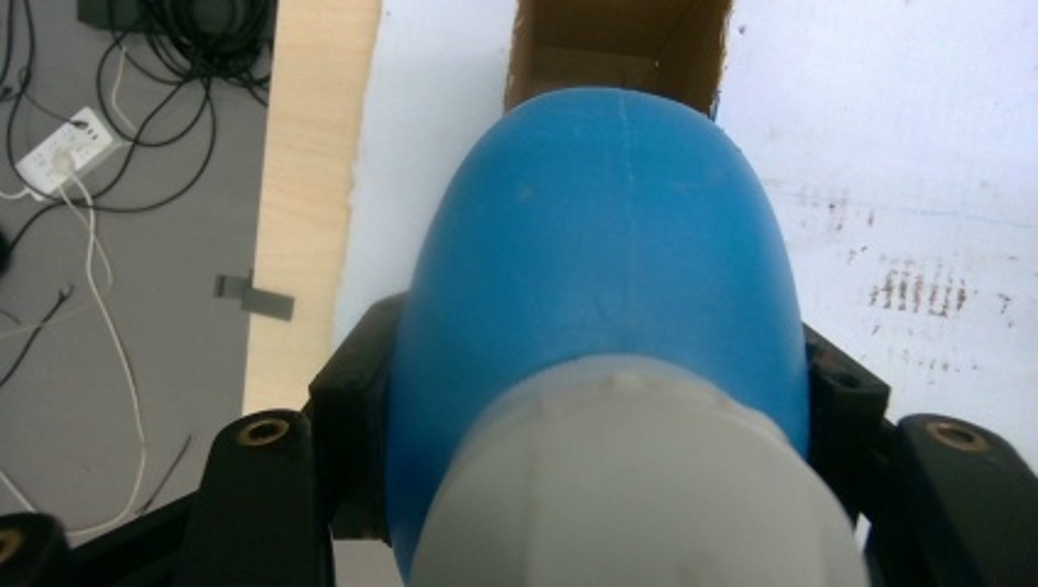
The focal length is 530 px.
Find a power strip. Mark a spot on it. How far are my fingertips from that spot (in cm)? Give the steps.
Where the fingertips would meet: at (564, 329), depth ~ 11.4 cm
Power strip: at (57, 152), depth ~ 112.7 cm
Ahead = object depth - fingertip depth = 112.7 - 11.4 = 101.3 cm
Right of the fingertips ~ -99.8 cm
Down from the fingertips ~ -31.0 cm
Straight-line distance = sqrt(ahead**2 + right**2 + down**2) = sqrt(101.3**2 + (-99.8)**2 + (-31.0)**2) = 145.5 cm
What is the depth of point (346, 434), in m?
0.076
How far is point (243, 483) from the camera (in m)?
0.061
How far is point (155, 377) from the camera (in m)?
1.175
